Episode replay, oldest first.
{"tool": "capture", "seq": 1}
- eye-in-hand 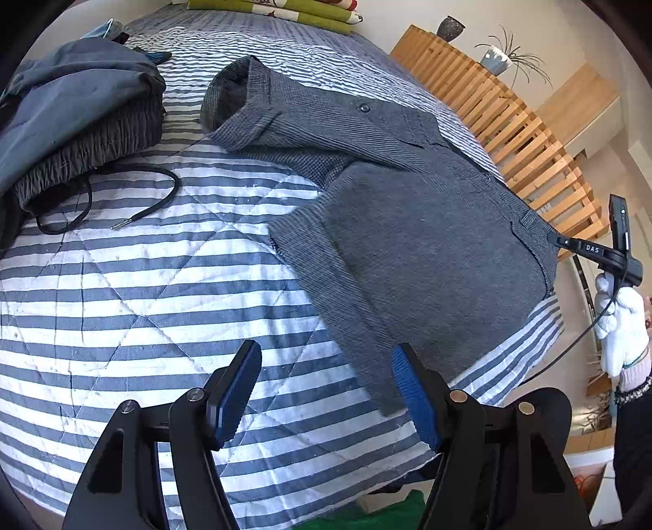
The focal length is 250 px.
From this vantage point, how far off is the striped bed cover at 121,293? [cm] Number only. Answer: 13.6
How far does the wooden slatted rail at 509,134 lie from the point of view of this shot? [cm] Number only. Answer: 64.5
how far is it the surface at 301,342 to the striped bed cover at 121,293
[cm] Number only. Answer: 14.1
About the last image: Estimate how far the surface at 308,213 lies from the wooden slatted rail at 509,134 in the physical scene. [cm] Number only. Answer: 95.9
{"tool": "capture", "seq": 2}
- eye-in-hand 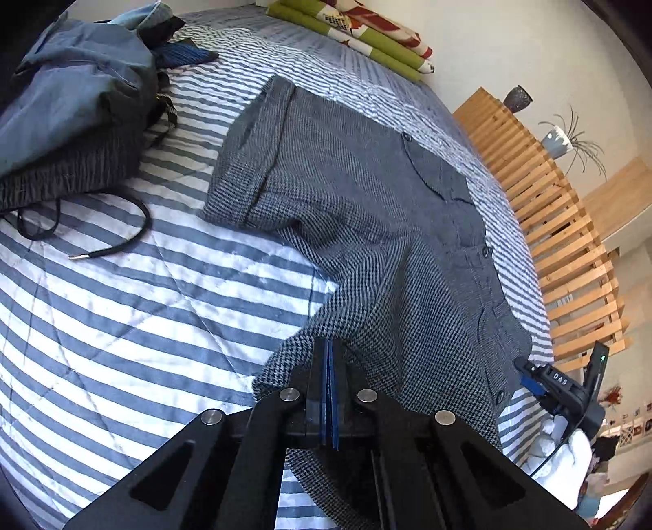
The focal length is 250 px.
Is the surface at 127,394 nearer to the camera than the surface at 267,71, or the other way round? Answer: surface at 127,394
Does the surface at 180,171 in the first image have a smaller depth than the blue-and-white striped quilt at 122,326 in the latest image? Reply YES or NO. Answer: NO
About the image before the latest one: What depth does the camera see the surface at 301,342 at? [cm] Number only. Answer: 18.1
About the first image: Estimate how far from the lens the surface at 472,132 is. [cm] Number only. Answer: 79.5
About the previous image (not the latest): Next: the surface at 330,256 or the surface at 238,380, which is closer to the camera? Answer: surface at 238,380
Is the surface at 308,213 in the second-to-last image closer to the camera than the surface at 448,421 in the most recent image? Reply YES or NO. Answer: NO
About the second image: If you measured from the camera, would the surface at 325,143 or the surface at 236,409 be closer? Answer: surface at 236,409
